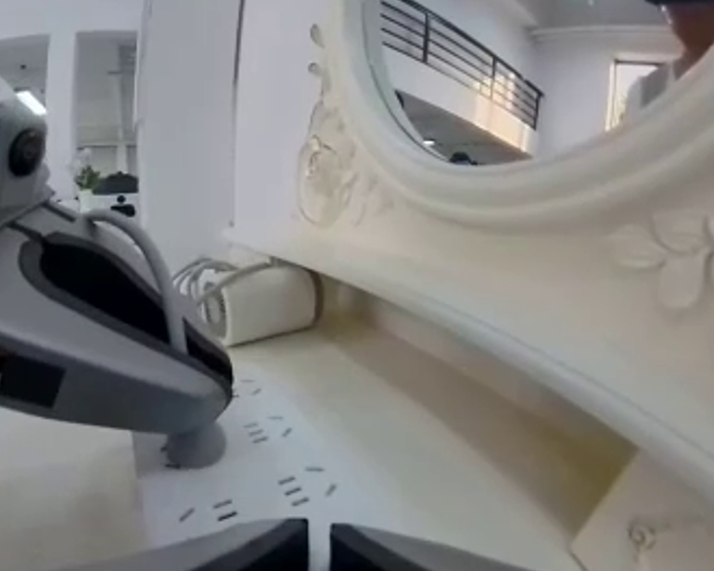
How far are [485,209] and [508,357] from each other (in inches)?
6.54

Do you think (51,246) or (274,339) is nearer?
(51,246)

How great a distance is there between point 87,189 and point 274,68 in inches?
51.76

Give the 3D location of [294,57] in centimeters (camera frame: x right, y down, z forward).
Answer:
(-10.5, -42.7, 56.3)

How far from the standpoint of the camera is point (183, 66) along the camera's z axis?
794 millimetres

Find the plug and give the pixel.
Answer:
(194, 443)

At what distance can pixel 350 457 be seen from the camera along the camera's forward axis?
0.581 feet

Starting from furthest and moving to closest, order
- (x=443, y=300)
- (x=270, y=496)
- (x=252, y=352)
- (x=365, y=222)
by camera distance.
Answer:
(x=365, y=222), (x=252, y=352), (x=443, y=300), (x=270, y=496)

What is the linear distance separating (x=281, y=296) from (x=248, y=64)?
0.799 meters

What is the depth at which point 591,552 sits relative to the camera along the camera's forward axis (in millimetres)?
108

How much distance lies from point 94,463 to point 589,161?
0.373 m

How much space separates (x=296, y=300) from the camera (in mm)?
335

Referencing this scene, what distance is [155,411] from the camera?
0.091 metres

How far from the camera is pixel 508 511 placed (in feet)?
0.490

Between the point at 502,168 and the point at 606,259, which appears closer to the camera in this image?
the point at 606,259

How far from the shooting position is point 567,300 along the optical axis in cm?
22.8

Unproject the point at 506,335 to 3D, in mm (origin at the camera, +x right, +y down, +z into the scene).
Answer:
(74, 23, 155)

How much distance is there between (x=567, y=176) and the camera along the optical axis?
217 mm

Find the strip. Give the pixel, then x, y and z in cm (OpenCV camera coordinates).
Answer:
[287,480], at (-3.4, 9.7, 14.1)
